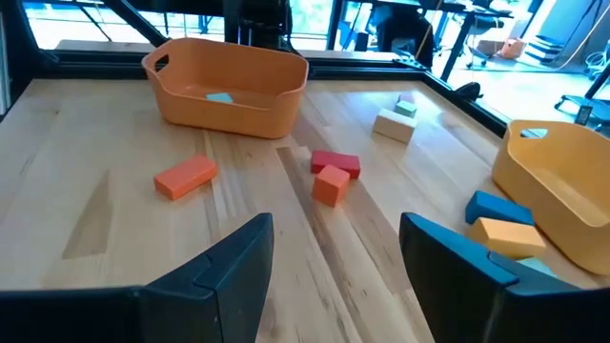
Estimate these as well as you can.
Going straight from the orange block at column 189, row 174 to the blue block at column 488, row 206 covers 0.326m.
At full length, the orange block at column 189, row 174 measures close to 0.064m.
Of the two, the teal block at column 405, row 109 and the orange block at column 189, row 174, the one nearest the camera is the orange block.
